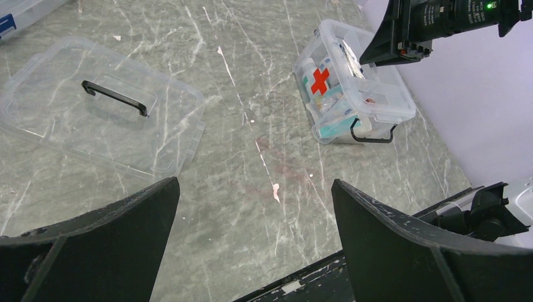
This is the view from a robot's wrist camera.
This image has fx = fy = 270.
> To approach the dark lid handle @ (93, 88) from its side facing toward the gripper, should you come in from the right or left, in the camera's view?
right
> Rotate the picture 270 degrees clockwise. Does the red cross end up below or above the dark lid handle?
above
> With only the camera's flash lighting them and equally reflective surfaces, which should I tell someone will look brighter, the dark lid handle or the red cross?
the dark lid handle
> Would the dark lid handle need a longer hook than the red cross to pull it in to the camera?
no
